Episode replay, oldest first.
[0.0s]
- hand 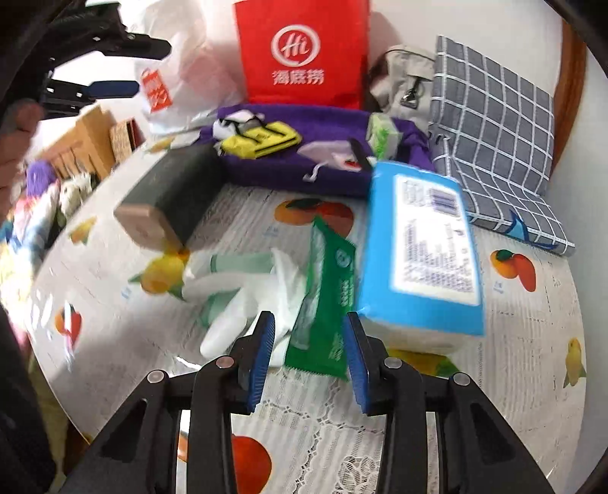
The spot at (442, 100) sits 23.9 centimeters from the camera.
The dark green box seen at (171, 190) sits 18.8 centimeters from the camera.
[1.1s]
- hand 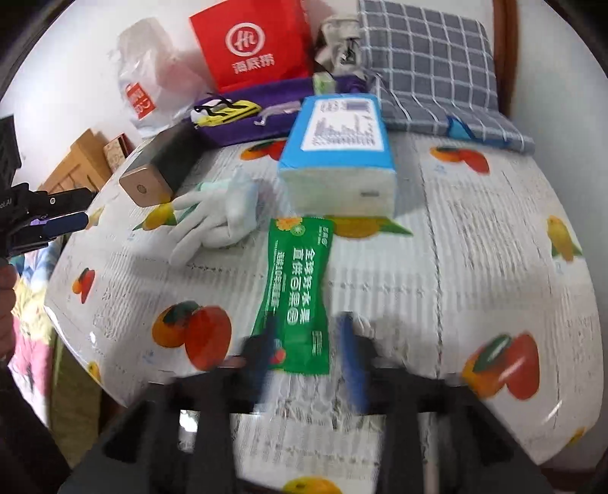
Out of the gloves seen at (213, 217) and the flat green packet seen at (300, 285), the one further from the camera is the gloves.
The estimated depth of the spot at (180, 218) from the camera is 24.0 centimeters.
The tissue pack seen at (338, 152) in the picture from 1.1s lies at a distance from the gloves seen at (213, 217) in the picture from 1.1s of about 12.3 centimeters.
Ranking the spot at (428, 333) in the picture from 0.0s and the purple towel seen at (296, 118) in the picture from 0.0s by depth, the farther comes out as the purple towel seen at (296, 118) in the picture from 0.0s.
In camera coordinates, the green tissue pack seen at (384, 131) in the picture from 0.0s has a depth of 26.3 centimeters.
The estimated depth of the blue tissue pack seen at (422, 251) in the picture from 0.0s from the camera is 14.2 centimeters.
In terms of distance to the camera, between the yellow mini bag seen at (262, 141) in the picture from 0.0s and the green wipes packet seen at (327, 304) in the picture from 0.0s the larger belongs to the yellow mini bag.
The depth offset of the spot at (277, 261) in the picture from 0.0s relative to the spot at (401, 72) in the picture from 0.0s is -10.5 centimeters.
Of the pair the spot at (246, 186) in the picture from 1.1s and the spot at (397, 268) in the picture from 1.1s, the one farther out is the spot at (246, 186) in the picture from 1.1s.
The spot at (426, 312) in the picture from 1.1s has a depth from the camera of 14.3 centimeters.
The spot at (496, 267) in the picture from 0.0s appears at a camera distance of 19.7 centimeters.
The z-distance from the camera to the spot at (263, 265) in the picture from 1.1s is 18.7 centimeters.
